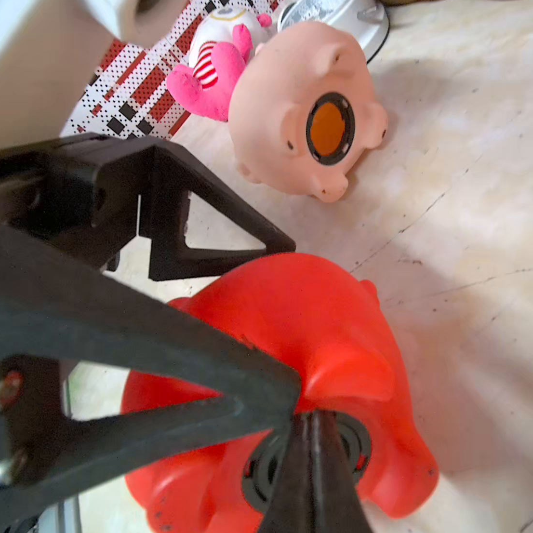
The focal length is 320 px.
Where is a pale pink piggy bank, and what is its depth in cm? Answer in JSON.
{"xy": [307, 114], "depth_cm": 20.6}
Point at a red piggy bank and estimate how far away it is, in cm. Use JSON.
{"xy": [287, 303], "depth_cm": 11.1}
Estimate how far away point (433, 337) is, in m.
0.173
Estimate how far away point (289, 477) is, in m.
0.072
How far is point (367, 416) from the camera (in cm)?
10.4
